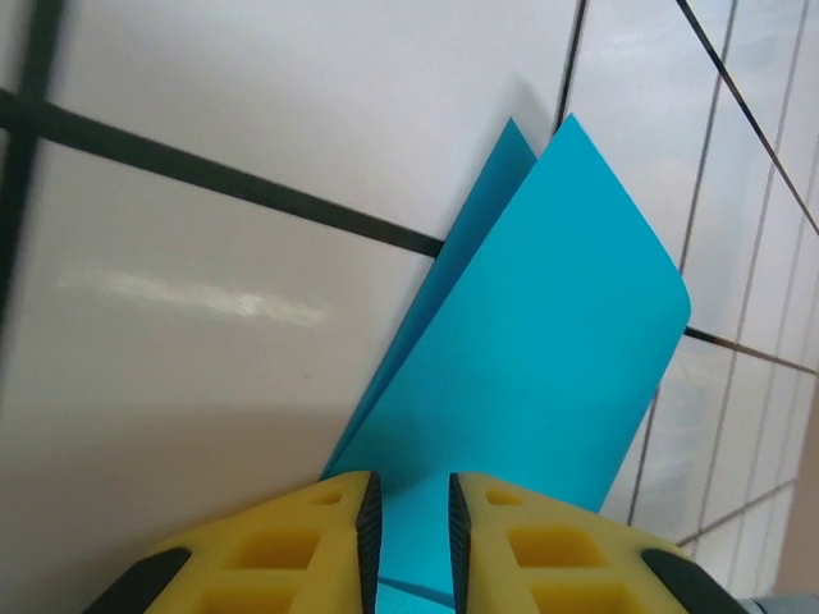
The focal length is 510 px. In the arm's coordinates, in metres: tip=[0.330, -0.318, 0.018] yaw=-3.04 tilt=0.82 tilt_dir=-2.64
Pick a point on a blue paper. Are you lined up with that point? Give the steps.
Blue paper: at (527, 383)
Where the gripper would land if lowered straight down: (392, 482)
Gap right in the image ≈ 0.040 m
Gap up in the image ≈ 0.011 m
Image right, in the arm's axes = (cos(yaw), sin(yaw)) = (cos(-3.04), sin(-3.04)) = (-0.995, -0.101)
Image up, in the arm's axes = (-sin(yaw), cos(yaw)) = (0.101, -0.995)
Move = gap right × image right + gap up × image up = 0.040 × (-0.995, -0.101) + 0.011 × (0.101, -0.995) = (-0.039, -0.015) m
Target = tip + move = (0.330, -0.318) + (-0.039, -0.015) = (0.291, -0.333) m
Distance to move = √((-0.039)² + (-0.015)²) = 0.042 m
Lined up (within 0.02 m)? 0.042 ≥ 0.02, so no
